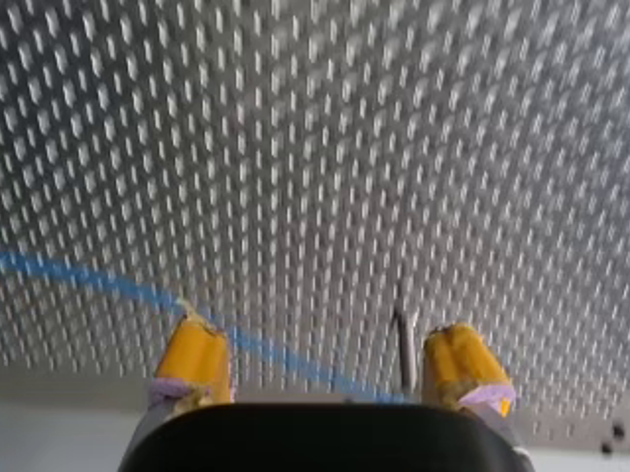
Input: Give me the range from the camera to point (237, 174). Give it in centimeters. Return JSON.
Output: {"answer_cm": 37.7}
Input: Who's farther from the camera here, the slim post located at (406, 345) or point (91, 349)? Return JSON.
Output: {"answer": "point (91, 349)"}
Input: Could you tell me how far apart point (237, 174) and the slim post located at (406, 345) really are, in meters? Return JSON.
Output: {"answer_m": 0.176}
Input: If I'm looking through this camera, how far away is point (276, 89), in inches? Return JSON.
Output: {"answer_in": 13.3}
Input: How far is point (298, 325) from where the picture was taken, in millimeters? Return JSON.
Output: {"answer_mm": 464}
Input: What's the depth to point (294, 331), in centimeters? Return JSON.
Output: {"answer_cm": 46.9}
